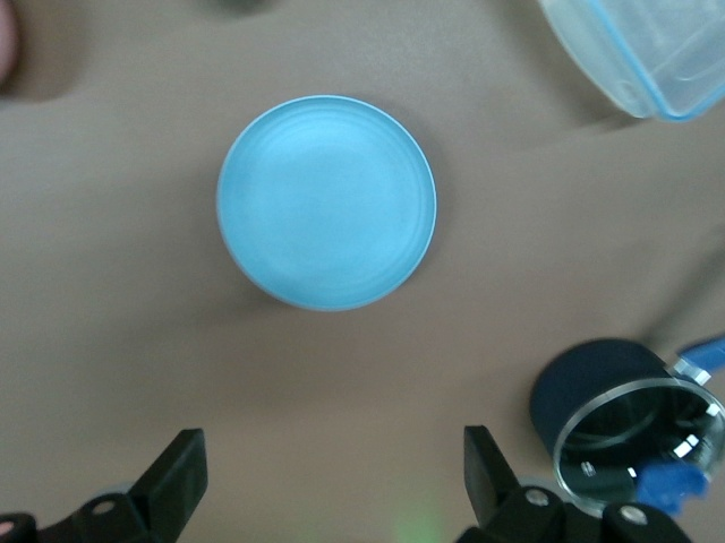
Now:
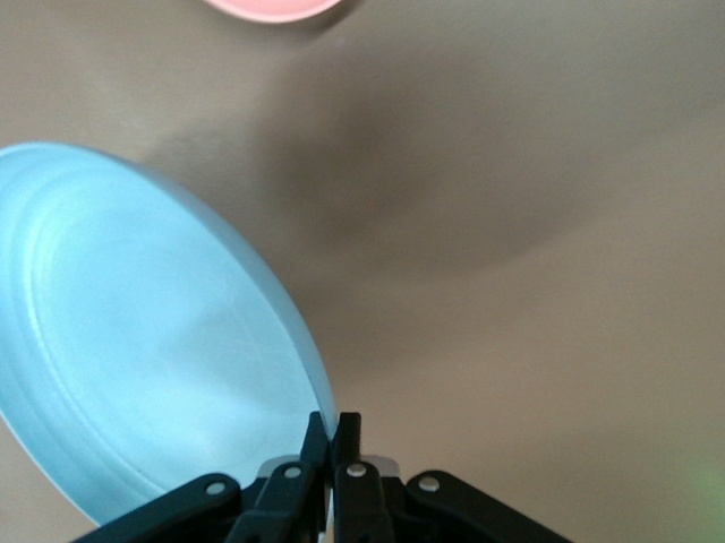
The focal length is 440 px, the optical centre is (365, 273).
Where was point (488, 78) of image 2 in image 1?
[85, 182]
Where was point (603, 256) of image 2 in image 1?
[167, 323]
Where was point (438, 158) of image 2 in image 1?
[50, 224]
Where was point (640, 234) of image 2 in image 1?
[191, 314]
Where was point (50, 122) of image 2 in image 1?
out of view
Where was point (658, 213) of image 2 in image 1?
[201, 302]
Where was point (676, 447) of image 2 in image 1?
[234, 485]
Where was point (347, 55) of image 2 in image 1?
out of view
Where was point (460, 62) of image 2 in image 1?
[66, 166]
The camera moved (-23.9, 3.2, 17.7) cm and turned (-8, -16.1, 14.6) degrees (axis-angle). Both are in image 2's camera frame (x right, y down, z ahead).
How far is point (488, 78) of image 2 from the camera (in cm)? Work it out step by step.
Match in image 1: (85, 182)
Lens distortion: small
With the camera's turn undone = (85, 182) rotated by (8, 16.1, -14.6) degrees = (211, 185)
Parallax in x = 211 - 488 = -277 px
Pixels from centre = 211 - 365 = -154 px
Depth = (focal length · move right - pixels from centre · move ahead) / parallax = (440 · (-23.9) - (-154) · 17.7) / (-277) = (-10516 - (-2725.8)) / (-277) = -7790.2 / (-277) = 28.1 cm
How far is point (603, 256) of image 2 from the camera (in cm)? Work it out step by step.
Match in image 1: (167, 323)
Lens distortion: small
With the camera's turn undone = (167, 323) rotated by (8, 16.1, -14.6) degrees = (312, 289)
Parallax in x = 312 - 603 = -291 px
Pixels from centre = 312 - 365 = -53 px
Depth = (focal length · move right - pixels from centre · move ahead) / parallax = (440 · (-23.9) - (-53) · 17.7) / (-291) = (-10516 - (-938.1)) / (-291) = -9577.9 / (-291) = 32.9 cm
